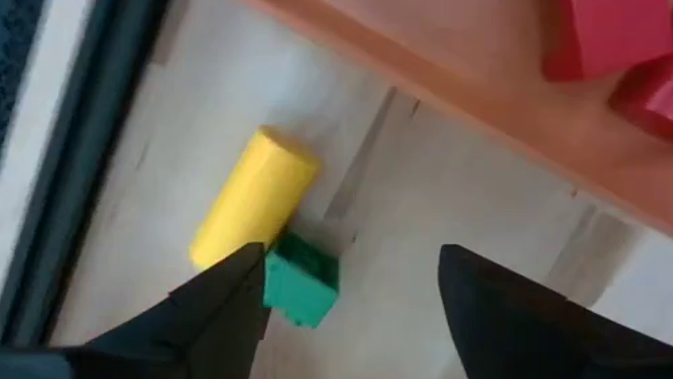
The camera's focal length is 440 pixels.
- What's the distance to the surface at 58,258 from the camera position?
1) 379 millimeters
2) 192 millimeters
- 2)
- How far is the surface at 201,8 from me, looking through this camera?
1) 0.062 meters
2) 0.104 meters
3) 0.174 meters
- 3)
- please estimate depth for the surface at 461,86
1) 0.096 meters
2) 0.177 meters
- 2)
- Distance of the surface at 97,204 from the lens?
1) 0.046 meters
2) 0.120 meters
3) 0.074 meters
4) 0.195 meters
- 4)
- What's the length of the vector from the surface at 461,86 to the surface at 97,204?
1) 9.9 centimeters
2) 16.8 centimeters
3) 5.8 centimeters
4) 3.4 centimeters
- 2)
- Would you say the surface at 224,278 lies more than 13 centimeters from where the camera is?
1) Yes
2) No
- 2)
